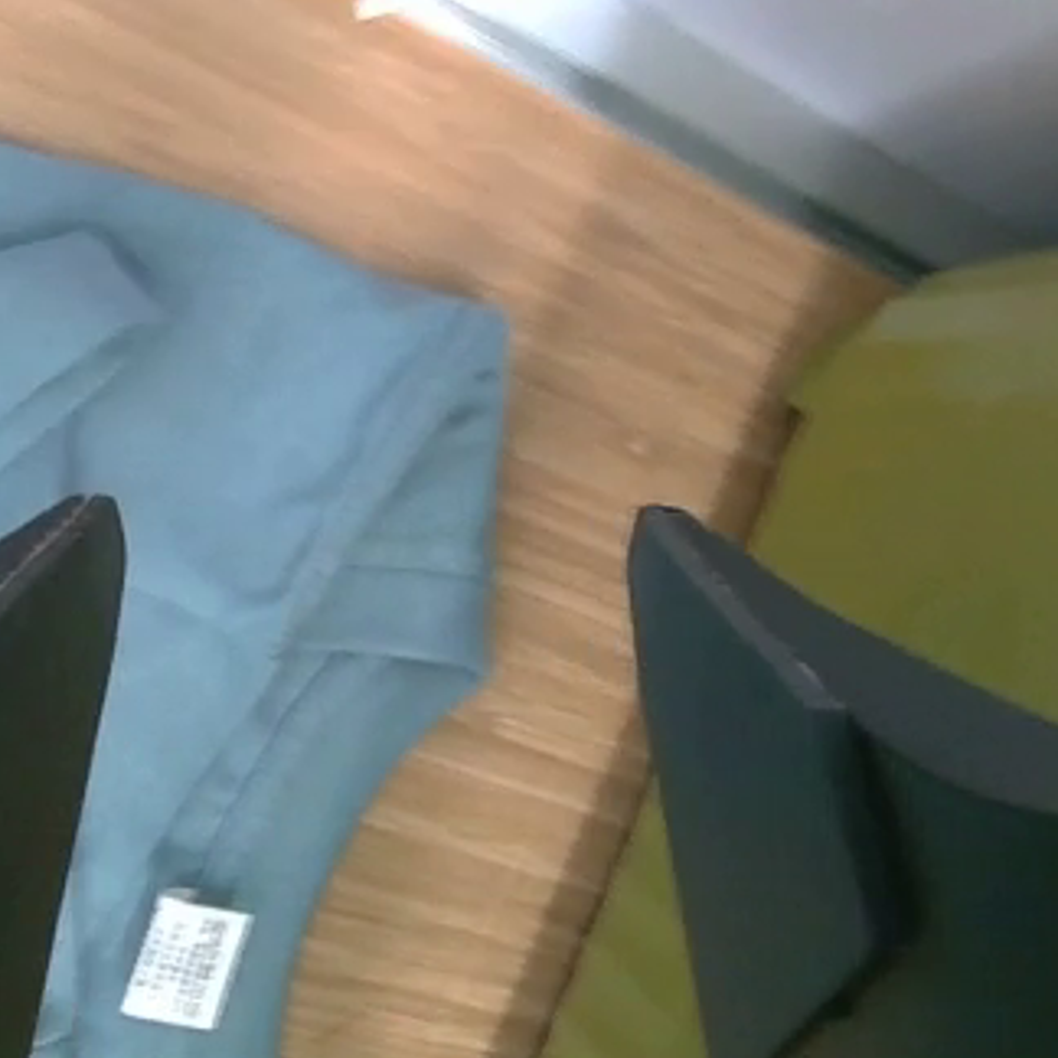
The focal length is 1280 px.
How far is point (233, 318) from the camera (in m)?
0.278
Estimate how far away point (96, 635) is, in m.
0.139
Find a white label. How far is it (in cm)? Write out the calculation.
Location: (194, 958)
Endpoints: (167, 1023), (207, 905)
Span in pixels = sqrt((207 - 167)**2 + (1023 - 905)**2) = 125 px
Actual span ~ 2.5 cm
Distance = focal length * actual span / span in pixels = 1280 * 2.5 / 125 = 25.6 cm
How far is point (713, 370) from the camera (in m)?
0.321
